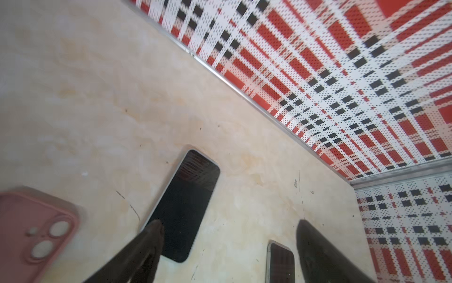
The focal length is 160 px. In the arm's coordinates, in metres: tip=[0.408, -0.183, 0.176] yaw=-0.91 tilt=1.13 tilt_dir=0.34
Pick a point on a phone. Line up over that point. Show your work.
Phone: at (188, 206)
Going straight down, the gripper lands at: (156, 242)
Error right in the picture ≈ 0.033 m
Error up in the picture ≈ 0.044 m
Picture right, in the arm's axes = (cos(yaw), sin(yaw)) = (cos(-0.91), sin(-0.91)) = (0.614, -0.790)
Picture up, in the arm's axes = (-sin(yaw), cos(yaw)) = (0.790, 0.614)
Move = error right · picture right + error up · picture up = 0.033 · (0.614, -0.790) + 0.044 · (0.790, 0.614) = (0.055, 0.001) m
Target = tip + move = (0.408, -0.183) + (0.055, 0.001) = (0.463, -0.182) m
Length of the move = √(0.055² + 0.001²) = 0.055 m
Lined up to begin with (within 0.02 m)? 0.055 ≥ 0.02, so no
